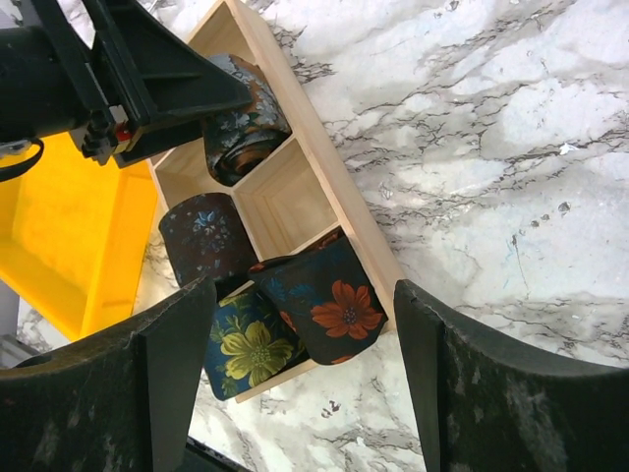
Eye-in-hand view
Measured at the fingertips, my distance to the fabric located at (241, 137) is 15.3 cm.
